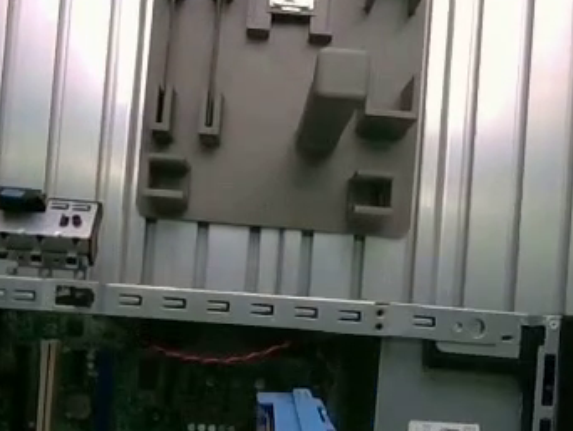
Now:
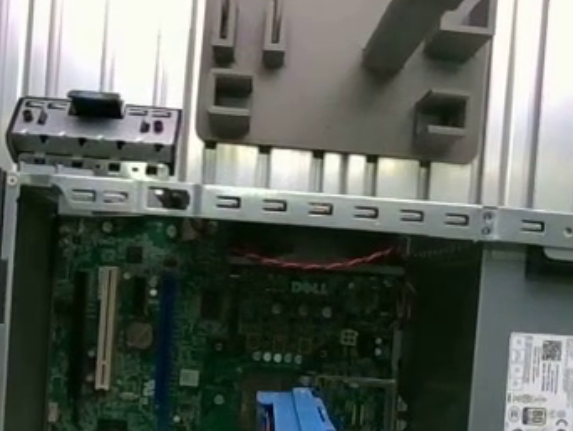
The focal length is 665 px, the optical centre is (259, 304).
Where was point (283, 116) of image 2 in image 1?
[221, 194]
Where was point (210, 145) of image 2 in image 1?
[150, 220]
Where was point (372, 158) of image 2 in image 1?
[308, 233]
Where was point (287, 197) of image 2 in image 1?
[186, 294]
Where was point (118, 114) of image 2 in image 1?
[41, 208]
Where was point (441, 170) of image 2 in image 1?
[375, 244]
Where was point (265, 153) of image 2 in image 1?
[203, 228]
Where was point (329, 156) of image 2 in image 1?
[265, 232]
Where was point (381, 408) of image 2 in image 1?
out of view
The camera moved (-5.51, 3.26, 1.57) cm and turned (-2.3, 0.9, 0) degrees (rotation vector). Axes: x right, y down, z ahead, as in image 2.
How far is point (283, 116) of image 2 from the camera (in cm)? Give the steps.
Same point in image 1: (221, 194)
Lens distortion: small
With the camera's turn undone = (221, 194) rotated by (2.3, -0.9, 0) degrees = (210, 166)
Shift in x = 210 − 283 = -73 px
Pixels from centre = 210 − 259 = -49 px
Depth = (focal length × move right − pixels from centre × move ahead) ÷ shift = (665 × (-5.51) − (-49) × 1.57) ÷ (-73) = (-3664.15 − (-76.93)) ÷ (-73) = -3587.22 ÷ (-73) = 49.1 cm
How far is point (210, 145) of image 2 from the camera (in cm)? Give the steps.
Same point in image 1: (150, 220)
Lens distortion: small
With the camera's turn undone = (150, 220) rotated by (2.3, -0.9, 0) degrees = (139, 192)
Shift in x = 139 − 210 = -71 px
Pixels from centre = 139 − 259 = -120 px
Depth = (focal length × move right − pixels from centre × move ahead) ÷ shift = (665 × (-5.51) − (-120) × 1.57) ÷ (-71) = (-3664.15 − (-188.4)) ÷ (-71) = -3475.75 ÷ (-71) = 49.0 cm
